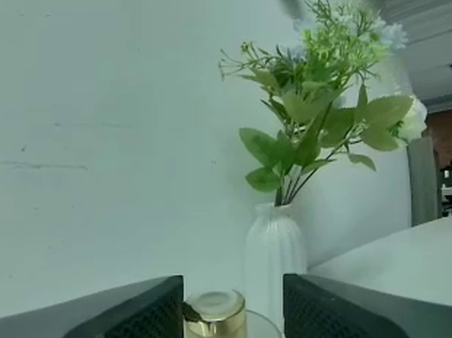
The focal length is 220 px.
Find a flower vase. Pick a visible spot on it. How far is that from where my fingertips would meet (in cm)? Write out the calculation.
Where the fingertips would meet: at (251, 272), depth ≈ 11.0 cm
Flower vase: at (274, 252), depth ≈ 20.0 cm
Ahead = object depth - fingertip depth = 20.0 - 11.0 = 9.0 cm
Right of the fingertips ≈ 2.8 cm
Down from the fingertips ≈ 2.4 cm
Distance = sqrt(ahead^2 + right^2 + down^2) = sqrt(9.0^2 + 2.8^2 + 2.4^2) = 9.7 cm
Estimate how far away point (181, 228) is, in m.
0.222
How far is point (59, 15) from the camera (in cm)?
15.6
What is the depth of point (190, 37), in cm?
24.9
